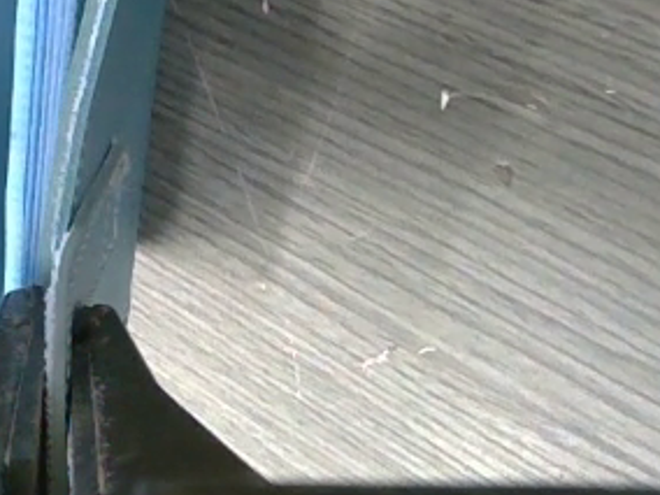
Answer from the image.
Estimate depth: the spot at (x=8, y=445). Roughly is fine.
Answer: I'd say 9cm.
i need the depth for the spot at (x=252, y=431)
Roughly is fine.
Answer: Depth: 23cm.
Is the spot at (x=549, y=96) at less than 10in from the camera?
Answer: Yes.
